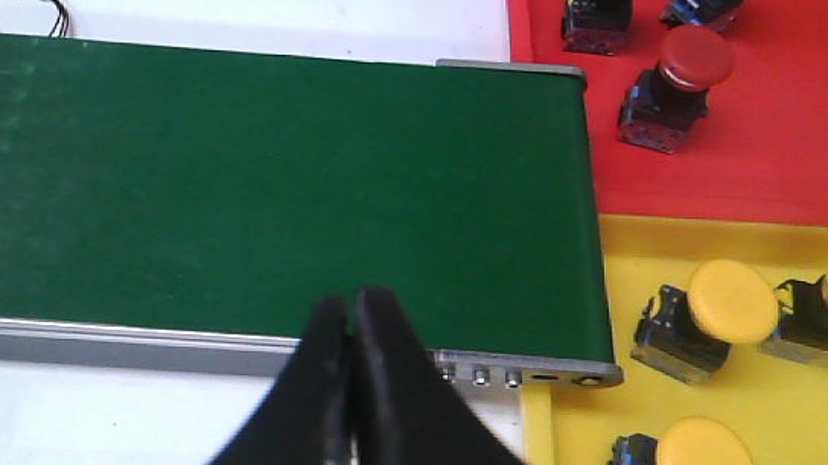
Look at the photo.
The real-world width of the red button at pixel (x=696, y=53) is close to 0.037 metres.
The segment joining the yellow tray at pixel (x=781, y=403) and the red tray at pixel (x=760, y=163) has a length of 0.141 metres.
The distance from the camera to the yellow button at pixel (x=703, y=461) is 0.285 metres.
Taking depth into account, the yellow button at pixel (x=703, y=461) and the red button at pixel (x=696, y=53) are 0.202 metres apart.
